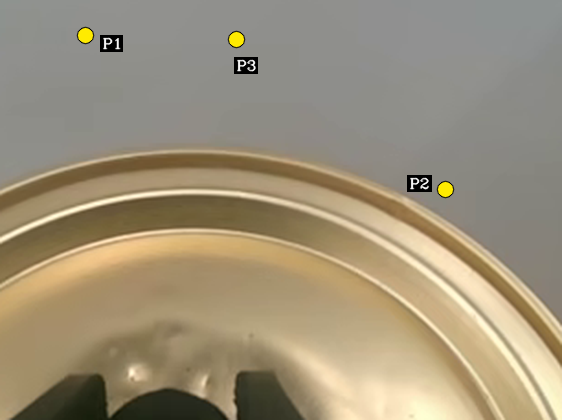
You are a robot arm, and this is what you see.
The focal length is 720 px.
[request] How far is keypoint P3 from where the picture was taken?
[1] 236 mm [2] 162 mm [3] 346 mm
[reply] 3
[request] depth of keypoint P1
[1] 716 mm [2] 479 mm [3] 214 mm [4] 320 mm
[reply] 4
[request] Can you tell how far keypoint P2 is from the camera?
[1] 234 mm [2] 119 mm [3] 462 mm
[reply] 3
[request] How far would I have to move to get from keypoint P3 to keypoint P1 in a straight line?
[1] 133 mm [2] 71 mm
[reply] 2
